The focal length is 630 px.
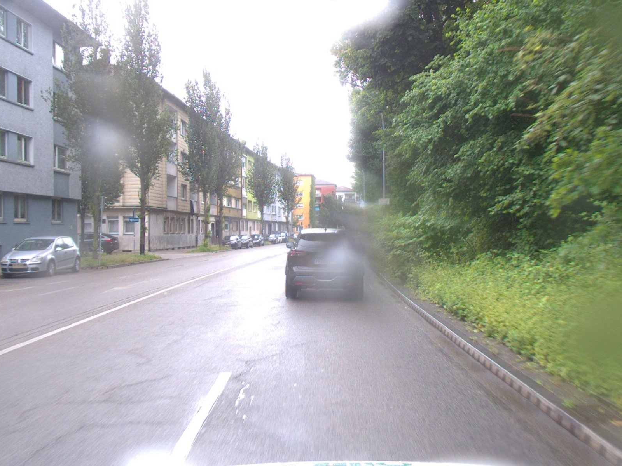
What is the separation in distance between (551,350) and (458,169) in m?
8.10

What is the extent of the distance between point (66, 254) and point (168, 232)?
31463mm

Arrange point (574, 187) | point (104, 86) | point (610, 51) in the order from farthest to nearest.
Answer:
point (104, 86) > point (574, 187) > point (610, 51)

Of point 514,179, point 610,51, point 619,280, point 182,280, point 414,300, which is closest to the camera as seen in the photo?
point 610,51

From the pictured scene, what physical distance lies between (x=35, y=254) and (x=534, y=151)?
1811cm

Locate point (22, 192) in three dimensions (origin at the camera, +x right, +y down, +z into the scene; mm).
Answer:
(-14014, -1858, 30937)

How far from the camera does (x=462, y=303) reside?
33.9ft

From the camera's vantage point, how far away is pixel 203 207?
222 ft

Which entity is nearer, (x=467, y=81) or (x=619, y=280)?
(x=619, y=280)

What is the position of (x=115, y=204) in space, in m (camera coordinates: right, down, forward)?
(-13.26, -1.87, 42.98)

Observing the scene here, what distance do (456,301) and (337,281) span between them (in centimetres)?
344

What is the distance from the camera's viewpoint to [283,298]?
1438 cm

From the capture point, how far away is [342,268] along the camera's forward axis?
13432 millimetres

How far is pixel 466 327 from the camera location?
916cm

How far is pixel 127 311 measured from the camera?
12.3 m

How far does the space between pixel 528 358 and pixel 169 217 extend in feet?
170

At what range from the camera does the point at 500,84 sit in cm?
1361

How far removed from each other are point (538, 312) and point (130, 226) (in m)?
46.8

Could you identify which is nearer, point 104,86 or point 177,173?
point 104,86

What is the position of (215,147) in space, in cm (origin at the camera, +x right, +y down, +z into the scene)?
(-813, -690, 5352)

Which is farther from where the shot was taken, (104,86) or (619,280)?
(104,86)

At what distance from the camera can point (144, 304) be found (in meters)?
13.3

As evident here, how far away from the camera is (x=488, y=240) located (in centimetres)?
1875
